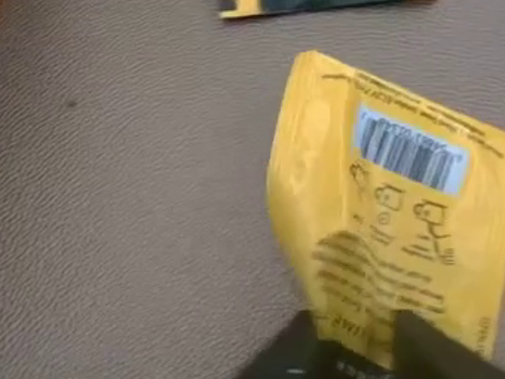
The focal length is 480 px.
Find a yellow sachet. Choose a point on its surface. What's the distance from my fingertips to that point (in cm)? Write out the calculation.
Where the fingertips would meet: at (360, 332), depth ≈ 10.9 cm
Yellow sachet: at (395, 174), depth ≈ 8.8 cm
Ahead = object depth - fingertip depth = 8.8 - 10.9 = -2.1 cm
Right of the fingertips ≈ 0.4 cm
Down from the fingertips ≈ -3.2 cm
Straight-line distance = √(ahead² + right² + down²) = √((-2.1)² + 0.4² + (-3.2)²) = 3.8 cm
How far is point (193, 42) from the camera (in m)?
0.10
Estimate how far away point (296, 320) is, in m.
0.09
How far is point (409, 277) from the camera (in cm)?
8.6
